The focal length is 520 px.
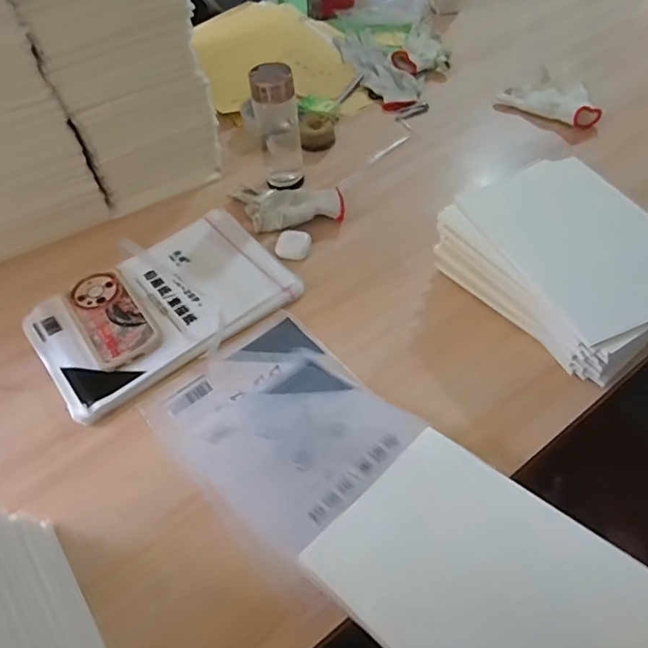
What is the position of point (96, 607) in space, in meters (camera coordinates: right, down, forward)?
(-0.211, 0.263, 0.493)

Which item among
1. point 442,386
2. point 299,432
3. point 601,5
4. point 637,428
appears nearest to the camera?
point 299,432

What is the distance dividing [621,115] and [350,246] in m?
0.949

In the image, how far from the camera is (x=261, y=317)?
2.239ft

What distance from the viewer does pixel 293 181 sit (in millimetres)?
867

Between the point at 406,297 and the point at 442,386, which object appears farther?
the point at 406,297

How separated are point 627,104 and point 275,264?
41.96 inches

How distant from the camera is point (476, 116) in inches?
37.02

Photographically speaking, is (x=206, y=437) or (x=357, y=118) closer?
(x=206, y=437)

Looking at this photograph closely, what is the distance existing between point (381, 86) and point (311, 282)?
1.631 ft

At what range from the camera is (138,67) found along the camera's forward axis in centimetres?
70.3

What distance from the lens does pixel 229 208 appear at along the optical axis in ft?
2.684

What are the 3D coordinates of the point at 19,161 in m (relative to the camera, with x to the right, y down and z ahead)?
(-0.410, -0.219, 0.702)

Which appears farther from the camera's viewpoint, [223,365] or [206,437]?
[223,365]

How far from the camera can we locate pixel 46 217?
785 millimetres

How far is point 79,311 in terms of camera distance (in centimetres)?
68.6

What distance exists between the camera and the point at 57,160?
0.724 meters

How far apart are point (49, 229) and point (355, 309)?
0.492 m

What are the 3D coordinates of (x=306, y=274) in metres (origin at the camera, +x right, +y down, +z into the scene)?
(-0.024, -0.069, 0.731)

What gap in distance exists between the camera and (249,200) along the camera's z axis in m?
0.829

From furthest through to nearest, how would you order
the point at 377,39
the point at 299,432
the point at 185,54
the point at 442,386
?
the point at 377,39
the point at 185,54
the point at 442,386
the point at 299,432

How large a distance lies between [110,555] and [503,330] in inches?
20.00

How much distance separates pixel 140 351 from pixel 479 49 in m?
0.869
